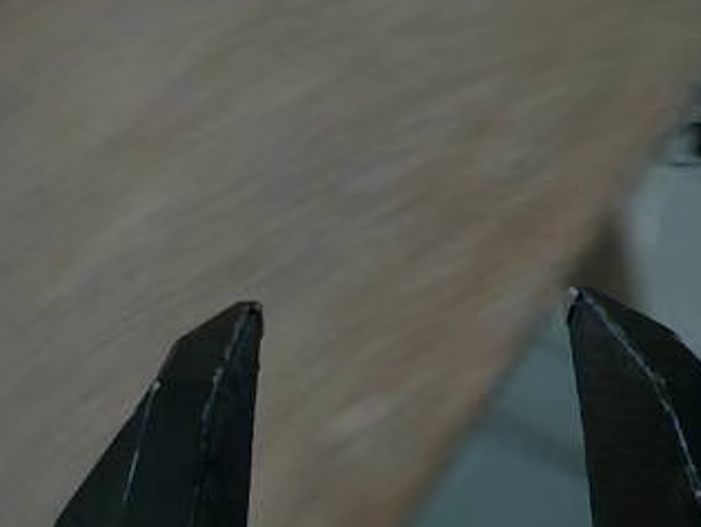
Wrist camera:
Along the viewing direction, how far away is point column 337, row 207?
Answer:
roughly 245 mm
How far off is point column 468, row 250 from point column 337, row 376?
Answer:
roughly 47 mm
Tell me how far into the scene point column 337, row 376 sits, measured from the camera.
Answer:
roughly 211 mm
